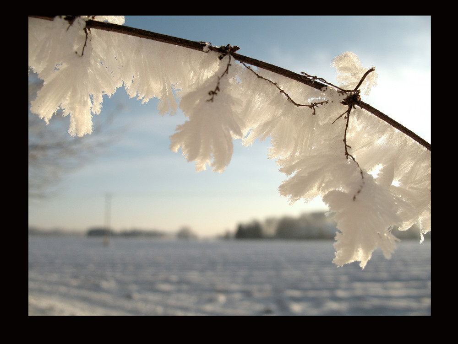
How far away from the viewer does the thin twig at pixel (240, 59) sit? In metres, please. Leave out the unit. 0.155
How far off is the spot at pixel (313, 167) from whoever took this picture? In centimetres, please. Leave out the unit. 15.4
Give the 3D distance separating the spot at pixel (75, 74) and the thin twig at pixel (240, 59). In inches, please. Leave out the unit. 3.1
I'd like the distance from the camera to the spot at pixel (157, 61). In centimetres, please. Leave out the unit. 16.8
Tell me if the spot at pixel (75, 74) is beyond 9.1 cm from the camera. yes
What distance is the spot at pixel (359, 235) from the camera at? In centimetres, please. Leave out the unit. 13.8
